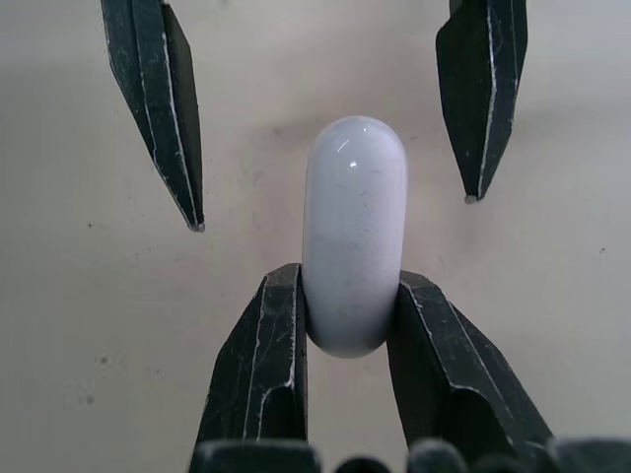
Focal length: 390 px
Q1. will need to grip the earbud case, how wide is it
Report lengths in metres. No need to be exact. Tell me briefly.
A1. Side to side, the width of the earbud case is about 0.02 m.

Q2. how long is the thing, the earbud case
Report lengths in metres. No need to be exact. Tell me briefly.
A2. Lengthwise, the earbud case comes in at around 0.05 m.

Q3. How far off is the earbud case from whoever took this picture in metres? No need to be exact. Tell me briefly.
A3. The distance between the lens and the earbud case is 0.07 m.

